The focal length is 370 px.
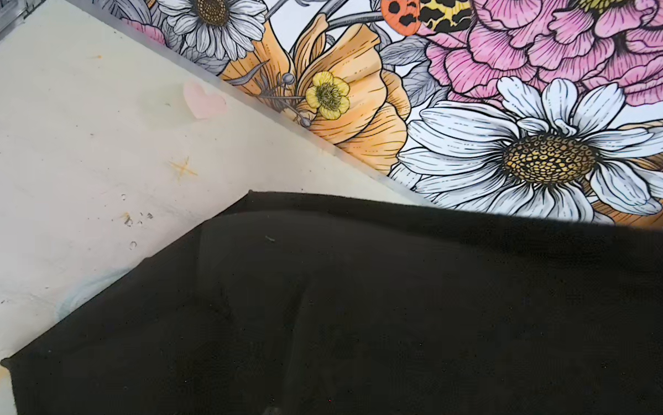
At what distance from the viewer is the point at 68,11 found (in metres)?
0.381

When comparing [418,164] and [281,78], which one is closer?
[281,78]

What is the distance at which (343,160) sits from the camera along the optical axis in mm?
534

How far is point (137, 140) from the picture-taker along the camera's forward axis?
1.179 feet

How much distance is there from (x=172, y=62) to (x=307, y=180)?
20.5 cm

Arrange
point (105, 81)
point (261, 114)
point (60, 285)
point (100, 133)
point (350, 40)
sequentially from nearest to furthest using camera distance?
1. point (60, 285)
2. point (100, 133)
3. point (105, 81)
4. point (350, 40)
5. point (261, 114)

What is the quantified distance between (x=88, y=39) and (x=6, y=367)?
1.031 feet

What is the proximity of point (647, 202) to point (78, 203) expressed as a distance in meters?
0.681

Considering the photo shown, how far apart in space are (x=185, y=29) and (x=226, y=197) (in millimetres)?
210

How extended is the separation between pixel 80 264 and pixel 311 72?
32.5 cm

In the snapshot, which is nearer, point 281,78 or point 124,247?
point 124,247

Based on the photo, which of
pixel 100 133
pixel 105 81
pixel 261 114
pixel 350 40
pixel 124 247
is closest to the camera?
pixel 124 247

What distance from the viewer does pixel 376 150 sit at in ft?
1.776

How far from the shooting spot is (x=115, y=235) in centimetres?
30.7

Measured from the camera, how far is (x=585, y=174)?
528mm

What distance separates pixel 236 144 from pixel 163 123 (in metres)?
0.082

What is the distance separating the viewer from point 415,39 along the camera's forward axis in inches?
16.63

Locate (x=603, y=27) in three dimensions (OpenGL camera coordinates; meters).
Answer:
(0.256, 0.160, -0.393)

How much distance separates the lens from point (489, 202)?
0.588m

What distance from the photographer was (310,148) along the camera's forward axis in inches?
19.15

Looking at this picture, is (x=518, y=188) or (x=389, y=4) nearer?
(x=389, y=4)

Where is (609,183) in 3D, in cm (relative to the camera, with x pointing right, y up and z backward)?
(35.8, 2.8, -53.2)

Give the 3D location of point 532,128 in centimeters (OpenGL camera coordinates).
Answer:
(23.9, 8.9, -48.6)
